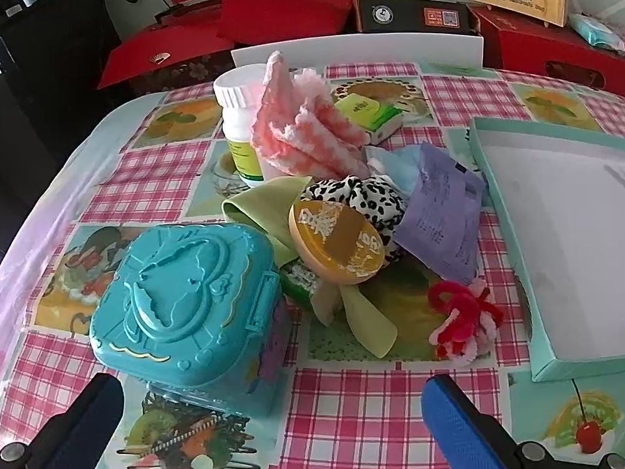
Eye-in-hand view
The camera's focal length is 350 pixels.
If we want the yellow round lid and the white bottle at (238,89) less likely to touch, which way should the yellow round lid be nudged sideways in the picture, left or right? Answer: right
Would a gripper moving from the white bottle at (238,89) to the yellow round lid need to go leftward in the frame? Answer: no
If the plastic case at (190,315) gets towed away from the middle of the image, which side goes last, left or right? Answer: right
